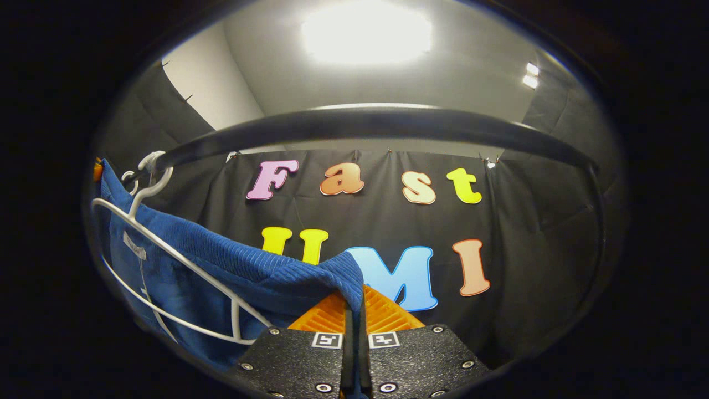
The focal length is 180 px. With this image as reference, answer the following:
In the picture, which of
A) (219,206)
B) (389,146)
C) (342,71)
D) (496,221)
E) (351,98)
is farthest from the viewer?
(389,146)

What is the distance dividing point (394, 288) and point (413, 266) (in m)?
0.121

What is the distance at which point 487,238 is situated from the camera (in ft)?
2.163

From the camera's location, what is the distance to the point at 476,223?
2.348 ft

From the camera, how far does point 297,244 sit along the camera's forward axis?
74.5 centimetres

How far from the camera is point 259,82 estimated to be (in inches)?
52.51

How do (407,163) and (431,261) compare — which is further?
(407,163)

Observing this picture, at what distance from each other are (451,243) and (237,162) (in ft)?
4.627

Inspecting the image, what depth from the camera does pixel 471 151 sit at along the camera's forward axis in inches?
83.59

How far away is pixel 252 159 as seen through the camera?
106.3 cm

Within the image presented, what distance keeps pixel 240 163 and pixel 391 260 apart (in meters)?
1.176

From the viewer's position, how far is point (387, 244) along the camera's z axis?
702 millimetres

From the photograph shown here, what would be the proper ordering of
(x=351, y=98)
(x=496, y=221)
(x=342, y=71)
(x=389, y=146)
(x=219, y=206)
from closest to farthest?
(x=496, y=221)
(x=219, y=206)
(x=342, y=71)
(x=351, y=98)
(x=389, y=146)

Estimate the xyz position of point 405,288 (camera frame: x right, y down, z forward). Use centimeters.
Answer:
(18.6, 35.9, 57.2)

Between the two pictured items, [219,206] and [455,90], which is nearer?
[219,206]

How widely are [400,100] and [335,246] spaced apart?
1849 mm

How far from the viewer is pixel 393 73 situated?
128.1 centimetres

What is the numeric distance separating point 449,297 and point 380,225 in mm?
465

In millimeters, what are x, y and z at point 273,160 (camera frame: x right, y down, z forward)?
(-532, -313, 1042)

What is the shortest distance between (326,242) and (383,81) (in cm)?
178.4

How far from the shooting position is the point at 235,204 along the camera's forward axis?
2.808ft

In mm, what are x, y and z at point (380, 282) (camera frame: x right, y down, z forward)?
(93, 334, 597)

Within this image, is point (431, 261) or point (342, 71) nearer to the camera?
point (431, 261)
